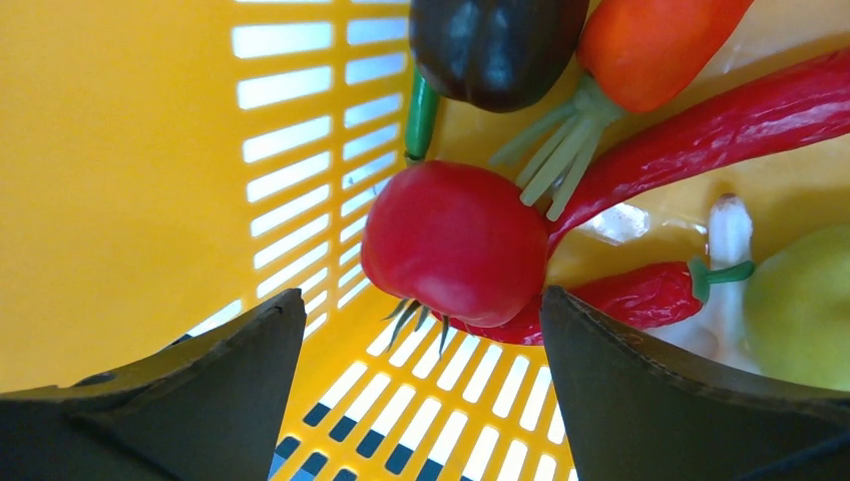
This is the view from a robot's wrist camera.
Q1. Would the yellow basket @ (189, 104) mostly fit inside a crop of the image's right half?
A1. no

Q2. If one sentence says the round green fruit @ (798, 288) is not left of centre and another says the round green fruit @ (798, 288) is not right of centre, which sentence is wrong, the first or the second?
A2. the second

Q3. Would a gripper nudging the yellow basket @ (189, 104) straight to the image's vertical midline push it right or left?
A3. right

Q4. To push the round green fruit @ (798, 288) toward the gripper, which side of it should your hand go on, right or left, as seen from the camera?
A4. right

